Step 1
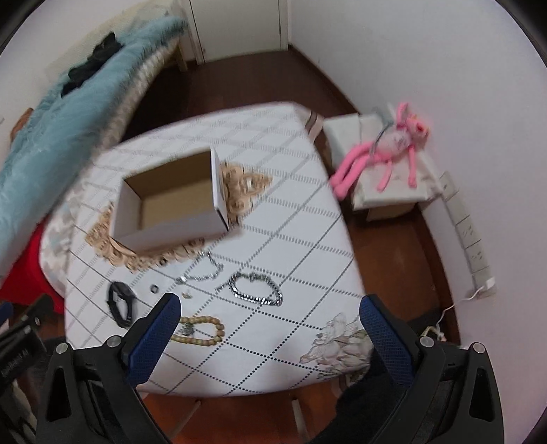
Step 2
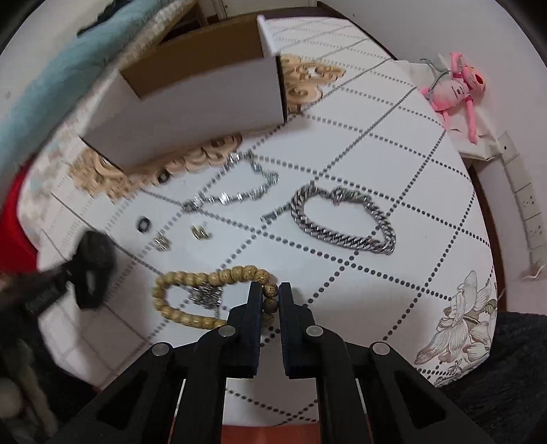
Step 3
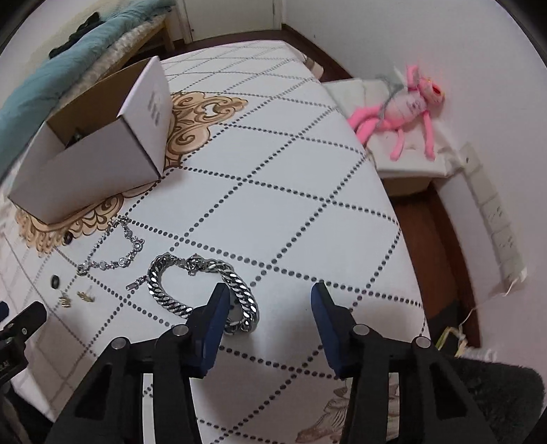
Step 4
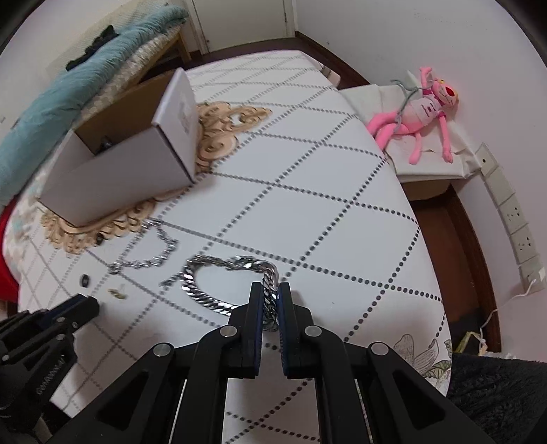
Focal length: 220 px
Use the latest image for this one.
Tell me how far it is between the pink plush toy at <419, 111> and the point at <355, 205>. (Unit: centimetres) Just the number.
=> 59.0
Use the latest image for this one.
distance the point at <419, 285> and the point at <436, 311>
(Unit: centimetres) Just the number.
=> 2.5
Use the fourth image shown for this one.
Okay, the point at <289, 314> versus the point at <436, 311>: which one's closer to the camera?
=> point at <289, 314>
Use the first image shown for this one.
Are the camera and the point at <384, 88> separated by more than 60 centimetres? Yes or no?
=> yes
